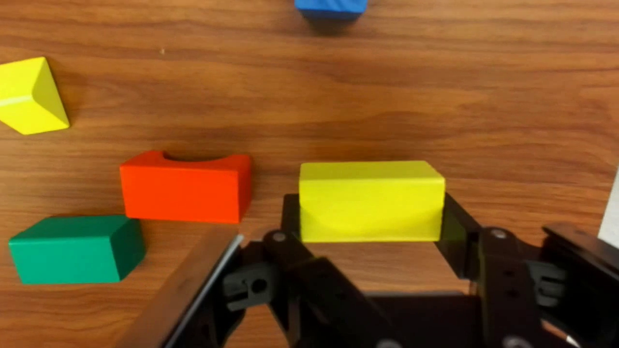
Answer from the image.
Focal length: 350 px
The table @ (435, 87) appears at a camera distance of 0.184 m.
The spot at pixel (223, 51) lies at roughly 0.186 m from the camera.
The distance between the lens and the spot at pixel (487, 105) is 0.185 m.
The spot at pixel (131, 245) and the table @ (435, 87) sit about 0.195 m from each other.
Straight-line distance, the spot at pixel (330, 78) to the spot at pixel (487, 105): 0.083 m.
